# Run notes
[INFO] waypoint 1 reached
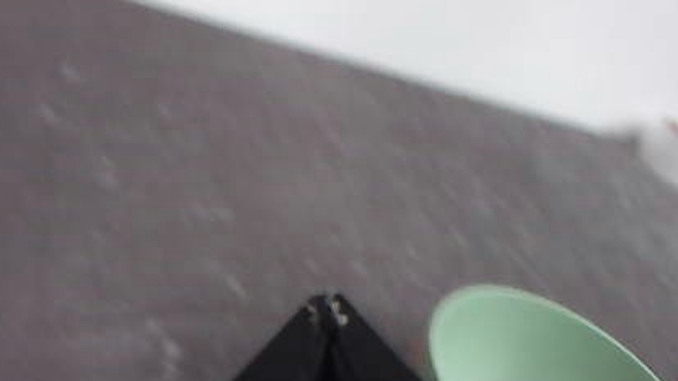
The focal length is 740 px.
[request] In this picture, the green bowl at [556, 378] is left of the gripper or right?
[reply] right
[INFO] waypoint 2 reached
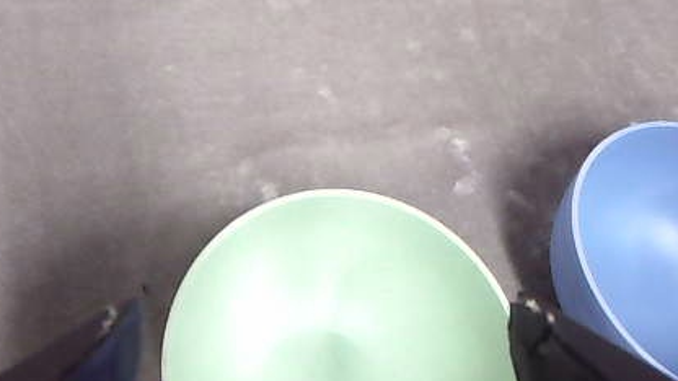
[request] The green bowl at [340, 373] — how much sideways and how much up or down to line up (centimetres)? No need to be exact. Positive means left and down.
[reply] (-1, 15)
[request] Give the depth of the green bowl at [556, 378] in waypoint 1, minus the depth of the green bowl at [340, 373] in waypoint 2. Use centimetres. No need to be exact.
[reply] 7
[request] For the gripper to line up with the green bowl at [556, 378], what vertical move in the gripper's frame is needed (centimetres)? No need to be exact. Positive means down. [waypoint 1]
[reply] 19
